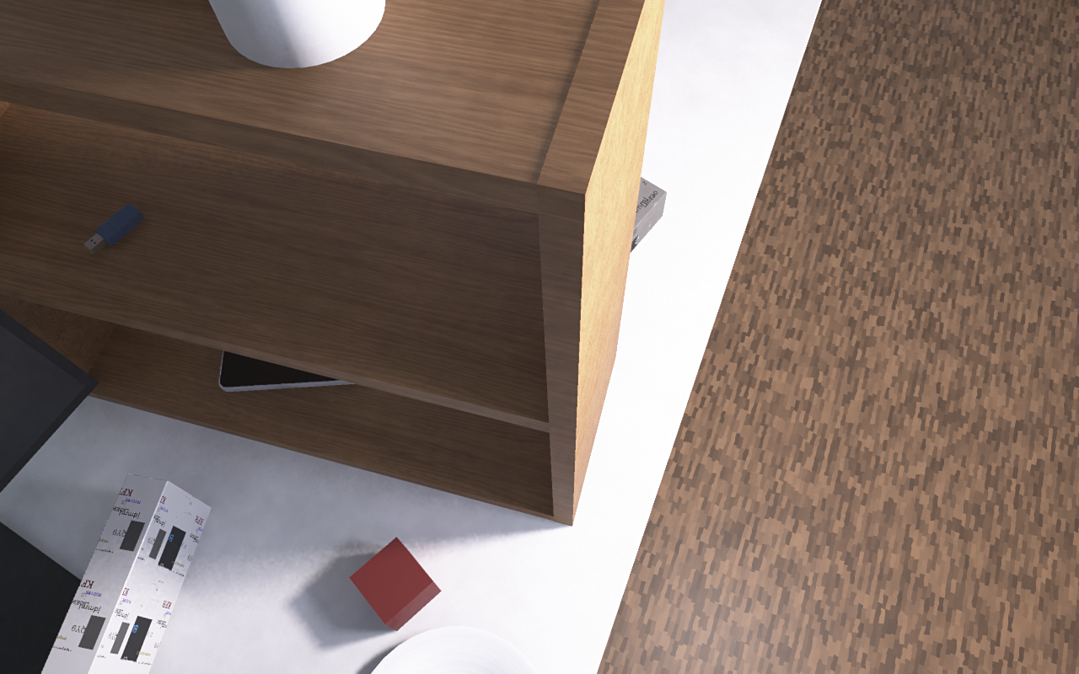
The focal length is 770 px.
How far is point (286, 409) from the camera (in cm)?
75.2
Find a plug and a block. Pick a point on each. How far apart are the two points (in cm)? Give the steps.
Plug: pixel (115, 228), depth ≈ 55.0 cm
Block: pixel (394, 585), depth ≈ 64.3 cm
Offset in the image plane ≈ 33.6 cm
Depth offset = 64.3 − 55.0 = 9.3 cm
Straight-line distance = √(offset in the image plane² + depth offset²) = √(33.6² + 9.3²) = 34.9 cm
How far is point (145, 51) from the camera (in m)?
0.31
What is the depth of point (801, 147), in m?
1.92
